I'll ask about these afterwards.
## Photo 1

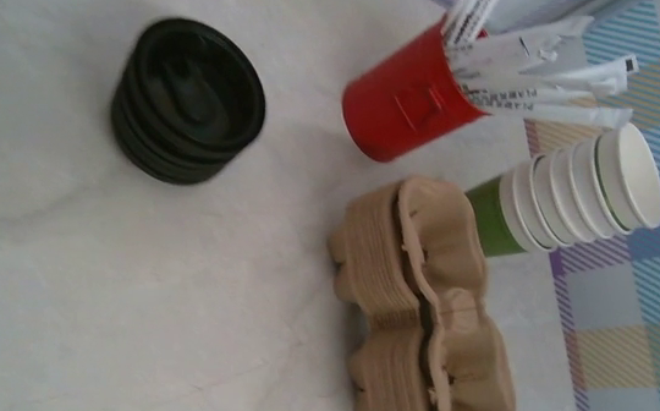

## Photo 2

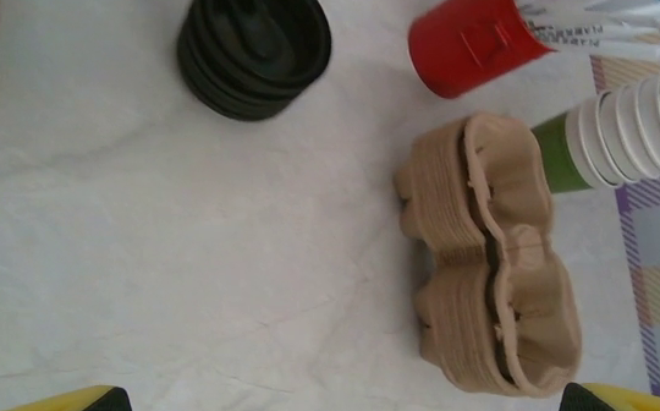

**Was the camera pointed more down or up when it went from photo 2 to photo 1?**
Up

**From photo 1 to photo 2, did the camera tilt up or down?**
Down

